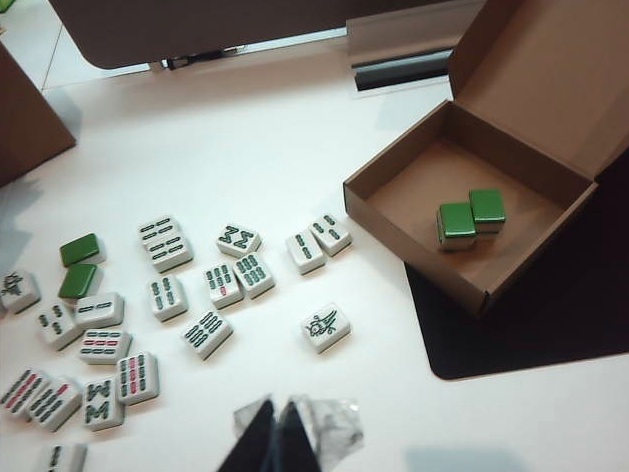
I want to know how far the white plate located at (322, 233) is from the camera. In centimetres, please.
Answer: I can't tell, because I don't see any white plate.
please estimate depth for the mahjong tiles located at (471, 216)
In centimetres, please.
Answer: ~49.1 centimetres
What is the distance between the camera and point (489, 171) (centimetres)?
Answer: ~57.8 centimetres
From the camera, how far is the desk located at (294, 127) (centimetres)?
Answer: ~67.0 centimetres
